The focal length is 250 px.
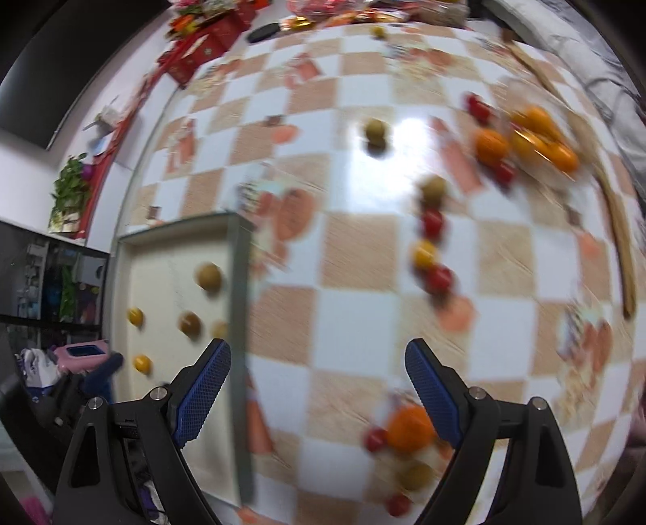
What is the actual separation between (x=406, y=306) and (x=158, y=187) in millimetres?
351

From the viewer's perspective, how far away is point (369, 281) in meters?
0.190

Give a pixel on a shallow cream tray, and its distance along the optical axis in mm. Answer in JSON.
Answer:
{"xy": [239, 258], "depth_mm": 204}

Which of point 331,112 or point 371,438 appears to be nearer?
point 371,438

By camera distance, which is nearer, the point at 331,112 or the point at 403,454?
the point at 403,454

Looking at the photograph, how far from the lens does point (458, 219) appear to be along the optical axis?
0.176 metres

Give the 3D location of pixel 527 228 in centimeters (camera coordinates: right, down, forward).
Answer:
(18.2, -4.1, 15.5)

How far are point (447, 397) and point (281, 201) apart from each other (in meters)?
0.208

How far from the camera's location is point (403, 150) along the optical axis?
199 mm

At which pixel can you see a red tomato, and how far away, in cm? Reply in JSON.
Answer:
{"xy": [376, 439], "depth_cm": 15.1}

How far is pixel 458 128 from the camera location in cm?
18.6

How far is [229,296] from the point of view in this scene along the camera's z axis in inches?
7.42

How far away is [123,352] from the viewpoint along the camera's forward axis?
24.8cm

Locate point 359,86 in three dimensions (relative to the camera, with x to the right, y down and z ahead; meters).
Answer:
(0.050, -0.221, 0.226)

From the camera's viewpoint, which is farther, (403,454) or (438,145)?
(438,145)

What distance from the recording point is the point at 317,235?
0.686 feet

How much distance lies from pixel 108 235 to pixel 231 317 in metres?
1.511

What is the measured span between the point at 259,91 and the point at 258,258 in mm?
250

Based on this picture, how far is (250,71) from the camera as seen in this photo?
293 mm
